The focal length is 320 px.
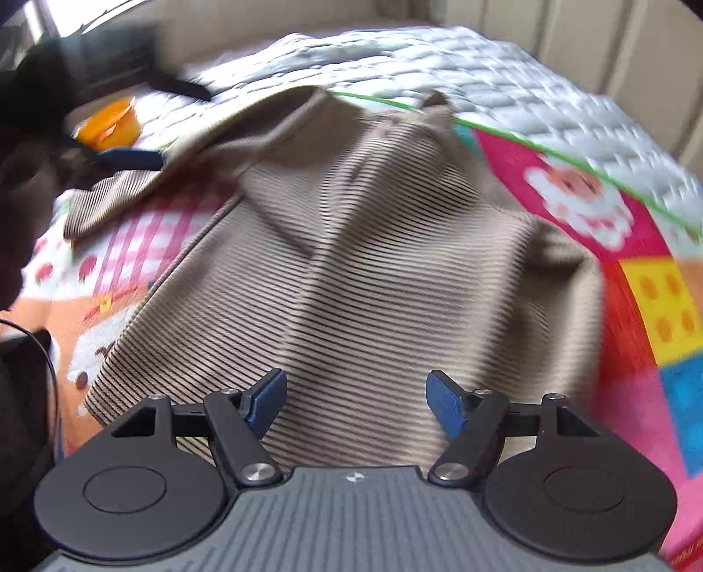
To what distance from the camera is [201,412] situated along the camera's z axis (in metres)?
0.08

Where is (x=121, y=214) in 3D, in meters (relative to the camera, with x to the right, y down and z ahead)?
(-0.220, -0.078, 0.244)

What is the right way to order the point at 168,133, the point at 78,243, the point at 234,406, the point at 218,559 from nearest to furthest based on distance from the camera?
the point at 218,559 → the point at 234,406 → the point at 78,243 → the point at 168,133

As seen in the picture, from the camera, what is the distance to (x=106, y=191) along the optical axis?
0.839 ft

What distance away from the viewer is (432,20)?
118.5 cm

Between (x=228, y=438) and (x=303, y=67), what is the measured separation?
2.274 ft

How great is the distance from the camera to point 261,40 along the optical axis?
3.693ft

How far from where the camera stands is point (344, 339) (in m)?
0.15

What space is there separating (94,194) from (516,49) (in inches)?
35.75

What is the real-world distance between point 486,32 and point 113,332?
1034 millimetres

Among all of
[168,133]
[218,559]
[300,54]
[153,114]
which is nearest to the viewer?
[218,559]

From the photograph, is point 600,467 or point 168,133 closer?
point 600,467

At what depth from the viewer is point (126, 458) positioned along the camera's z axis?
50 mm

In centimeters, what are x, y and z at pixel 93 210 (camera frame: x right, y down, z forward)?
(-26.1, -8.6, 24.1)

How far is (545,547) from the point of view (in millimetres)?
32

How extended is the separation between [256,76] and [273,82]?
44mm

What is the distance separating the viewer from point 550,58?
1.661ft

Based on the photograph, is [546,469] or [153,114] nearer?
[546,469]

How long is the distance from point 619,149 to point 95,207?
790mm

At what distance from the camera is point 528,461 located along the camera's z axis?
2.13 inches

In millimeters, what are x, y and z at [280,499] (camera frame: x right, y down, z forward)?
(-13, 35, 48)

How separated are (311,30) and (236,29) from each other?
1.159 feet

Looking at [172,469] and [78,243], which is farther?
[78,243]
